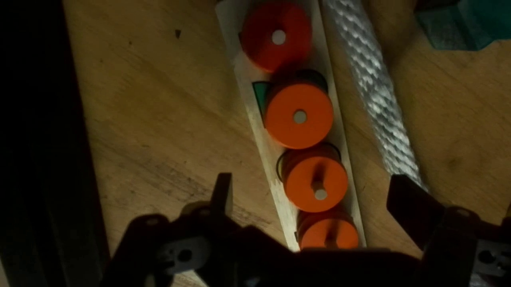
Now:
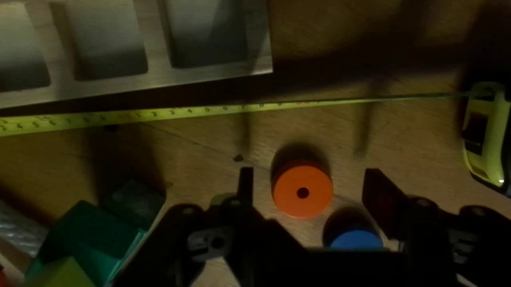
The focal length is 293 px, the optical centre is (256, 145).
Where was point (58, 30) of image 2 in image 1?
out of view
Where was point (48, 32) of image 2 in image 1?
out of view
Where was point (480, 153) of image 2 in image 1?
out of view
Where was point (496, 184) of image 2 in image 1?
out of view
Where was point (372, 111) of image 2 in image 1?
out of view
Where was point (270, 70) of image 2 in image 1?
out of view
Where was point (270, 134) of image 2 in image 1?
out of view
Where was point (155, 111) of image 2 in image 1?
out of view
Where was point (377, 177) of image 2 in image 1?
on the gripper
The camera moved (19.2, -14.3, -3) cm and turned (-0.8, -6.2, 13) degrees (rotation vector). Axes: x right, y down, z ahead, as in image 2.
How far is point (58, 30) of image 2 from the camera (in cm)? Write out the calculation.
In image 1: out of view, so can't triangulate
Depth ≈ 14.7 cm
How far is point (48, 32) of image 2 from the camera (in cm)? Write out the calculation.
In image 1: out of view, so can't triangulate
Depth ≈ 14.6 cm
